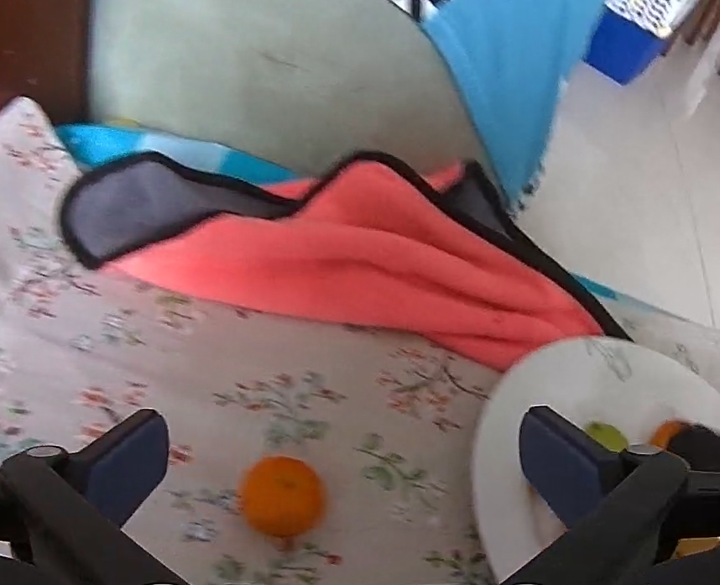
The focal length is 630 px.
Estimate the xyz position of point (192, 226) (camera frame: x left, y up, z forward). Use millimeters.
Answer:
(78, 30, 283)

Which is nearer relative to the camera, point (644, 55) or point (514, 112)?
point (514, 112)

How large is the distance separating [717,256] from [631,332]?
3.010ft

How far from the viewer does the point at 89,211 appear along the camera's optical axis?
1.027ft

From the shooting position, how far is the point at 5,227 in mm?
292

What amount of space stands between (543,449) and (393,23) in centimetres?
27.8

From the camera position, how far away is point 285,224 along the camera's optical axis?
1.011 feet

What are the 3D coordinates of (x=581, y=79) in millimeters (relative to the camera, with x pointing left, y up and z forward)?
(-591, 559, 1522)

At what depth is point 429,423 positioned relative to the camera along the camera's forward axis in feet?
0.97

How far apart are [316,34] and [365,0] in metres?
0.04

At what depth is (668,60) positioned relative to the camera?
1943mm

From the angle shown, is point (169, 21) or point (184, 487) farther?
point (169, 21)

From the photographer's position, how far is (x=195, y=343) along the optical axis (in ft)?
0.95

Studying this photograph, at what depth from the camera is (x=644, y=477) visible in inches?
3.53

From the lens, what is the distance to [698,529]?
81 mm

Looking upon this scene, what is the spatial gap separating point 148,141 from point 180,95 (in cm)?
4.3

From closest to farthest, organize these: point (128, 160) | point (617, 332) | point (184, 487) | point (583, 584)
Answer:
point (583, 584) → point (184, 487) → point (128, 160) → point (617, 332)

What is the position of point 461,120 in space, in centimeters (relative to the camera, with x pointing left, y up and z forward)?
(-6.1, 10.2, 36.2)

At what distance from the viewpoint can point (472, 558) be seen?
25.0cm

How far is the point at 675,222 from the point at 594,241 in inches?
10.91

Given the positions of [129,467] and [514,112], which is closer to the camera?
[129,467]

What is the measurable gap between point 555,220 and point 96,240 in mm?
865

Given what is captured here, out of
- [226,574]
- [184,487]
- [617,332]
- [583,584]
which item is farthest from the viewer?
[617,332]
